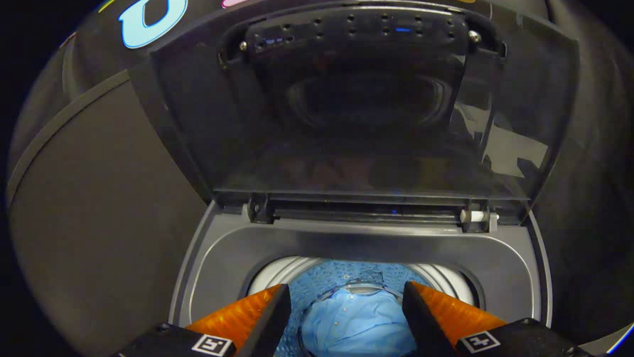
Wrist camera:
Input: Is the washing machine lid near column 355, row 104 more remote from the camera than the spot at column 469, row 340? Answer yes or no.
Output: Yes
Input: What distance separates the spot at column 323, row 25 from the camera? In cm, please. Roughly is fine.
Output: 12 cm
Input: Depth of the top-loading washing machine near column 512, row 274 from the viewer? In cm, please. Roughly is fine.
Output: 15 cm
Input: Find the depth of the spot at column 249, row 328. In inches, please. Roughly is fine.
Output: 3 in
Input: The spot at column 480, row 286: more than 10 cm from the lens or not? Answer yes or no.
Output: Yes
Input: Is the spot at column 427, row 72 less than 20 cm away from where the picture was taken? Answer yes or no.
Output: Yes
